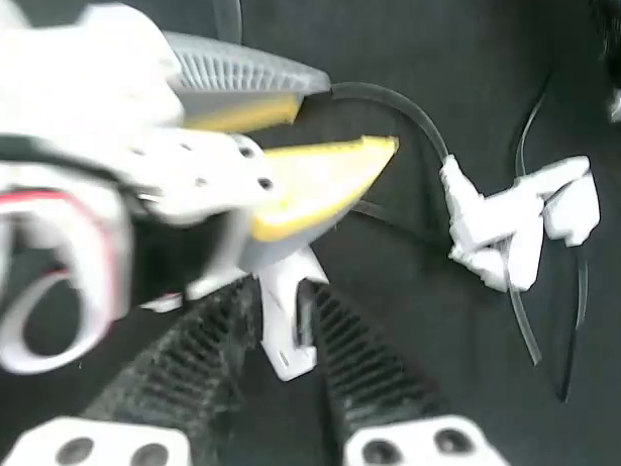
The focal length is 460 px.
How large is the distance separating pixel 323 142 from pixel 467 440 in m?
0.268

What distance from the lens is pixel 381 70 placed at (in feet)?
1.121

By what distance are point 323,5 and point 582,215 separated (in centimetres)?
25.7

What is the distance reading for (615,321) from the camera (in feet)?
1.287

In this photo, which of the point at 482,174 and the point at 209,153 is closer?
the point at 209,153

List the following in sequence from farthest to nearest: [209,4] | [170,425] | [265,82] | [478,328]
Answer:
[478,328] → [209,4] → [265,82] → [170,425]

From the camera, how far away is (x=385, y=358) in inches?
3.88

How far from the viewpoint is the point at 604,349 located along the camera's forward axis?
0.387 meters

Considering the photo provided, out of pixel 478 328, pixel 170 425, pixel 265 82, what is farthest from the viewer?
pixel 478 328

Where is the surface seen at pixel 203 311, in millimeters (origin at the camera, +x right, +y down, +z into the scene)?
(-26, 19, 112)

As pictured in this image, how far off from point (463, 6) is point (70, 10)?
11.33 inches

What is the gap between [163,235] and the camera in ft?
0.375

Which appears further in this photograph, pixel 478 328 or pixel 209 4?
pixel 478 328

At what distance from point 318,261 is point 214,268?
19.0 centimetres

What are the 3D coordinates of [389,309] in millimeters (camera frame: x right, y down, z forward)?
(57, 55, 332)

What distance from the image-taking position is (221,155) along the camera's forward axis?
0.125 meters

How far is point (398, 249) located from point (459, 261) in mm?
51

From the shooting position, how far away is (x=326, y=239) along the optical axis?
321 millimetres

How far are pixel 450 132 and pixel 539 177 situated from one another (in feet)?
0.253

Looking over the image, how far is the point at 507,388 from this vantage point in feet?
1.174

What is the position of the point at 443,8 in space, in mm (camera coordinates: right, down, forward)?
(105, -177, 361)

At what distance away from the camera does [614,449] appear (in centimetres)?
38.6

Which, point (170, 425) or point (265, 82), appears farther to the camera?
point (265, 82)
